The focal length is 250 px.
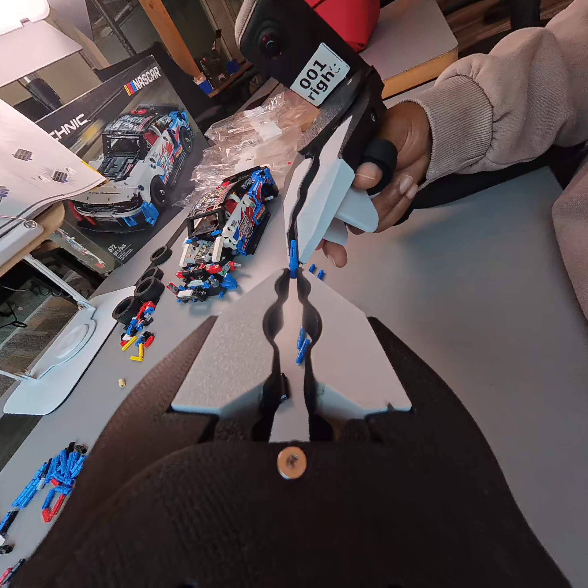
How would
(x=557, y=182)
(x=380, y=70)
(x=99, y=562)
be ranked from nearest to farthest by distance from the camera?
(x=99, y=562) → (x=557, y=182) → (x=380, y=70)

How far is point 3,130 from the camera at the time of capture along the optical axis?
1.288ft

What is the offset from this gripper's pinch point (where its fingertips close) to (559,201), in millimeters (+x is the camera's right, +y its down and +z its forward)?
(199, -55, 32)

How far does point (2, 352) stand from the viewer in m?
2.568

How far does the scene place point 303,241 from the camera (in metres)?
0.147

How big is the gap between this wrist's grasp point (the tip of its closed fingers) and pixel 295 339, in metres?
0.106

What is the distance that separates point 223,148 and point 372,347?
0.568 meters

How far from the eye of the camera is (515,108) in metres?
0.195

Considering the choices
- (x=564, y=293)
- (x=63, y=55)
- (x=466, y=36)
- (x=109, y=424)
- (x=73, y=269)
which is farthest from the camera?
(x=466, y=36)

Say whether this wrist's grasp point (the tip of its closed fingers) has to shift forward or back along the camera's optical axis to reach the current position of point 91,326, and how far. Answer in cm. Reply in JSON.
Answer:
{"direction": "forward", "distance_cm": 27.2}

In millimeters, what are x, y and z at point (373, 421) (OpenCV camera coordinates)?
(20, 32, 62)

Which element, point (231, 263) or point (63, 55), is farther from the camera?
point (63, 55)

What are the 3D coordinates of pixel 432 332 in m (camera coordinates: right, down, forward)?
(0.107, 0.030, 0.191)

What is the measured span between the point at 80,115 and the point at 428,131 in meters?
0.618

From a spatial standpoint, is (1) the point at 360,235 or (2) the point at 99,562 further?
(1) the point at 360,235

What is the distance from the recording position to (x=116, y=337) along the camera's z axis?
1.262ft

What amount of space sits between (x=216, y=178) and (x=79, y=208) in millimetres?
277

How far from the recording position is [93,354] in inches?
14.72

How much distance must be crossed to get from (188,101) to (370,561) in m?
1.587

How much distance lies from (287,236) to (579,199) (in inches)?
8.02

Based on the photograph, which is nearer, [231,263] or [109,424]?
[109,424]

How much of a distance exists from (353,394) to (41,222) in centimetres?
50.7

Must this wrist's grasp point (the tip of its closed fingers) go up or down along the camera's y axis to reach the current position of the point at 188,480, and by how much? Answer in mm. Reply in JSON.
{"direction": "down", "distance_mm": 50}

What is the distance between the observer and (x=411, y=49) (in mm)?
556

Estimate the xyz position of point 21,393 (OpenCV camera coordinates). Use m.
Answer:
(-0.428, 0.157, 0.388)

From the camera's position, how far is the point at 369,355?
80mm

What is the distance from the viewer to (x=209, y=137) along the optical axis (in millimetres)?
599
